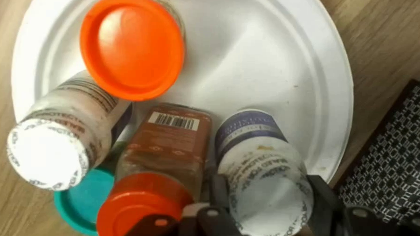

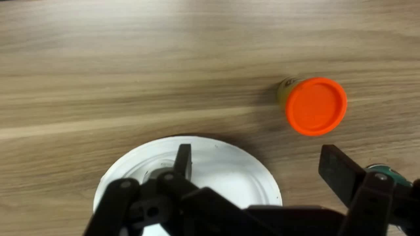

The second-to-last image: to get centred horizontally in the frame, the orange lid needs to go right.
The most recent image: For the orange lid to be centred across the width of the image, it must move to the left.
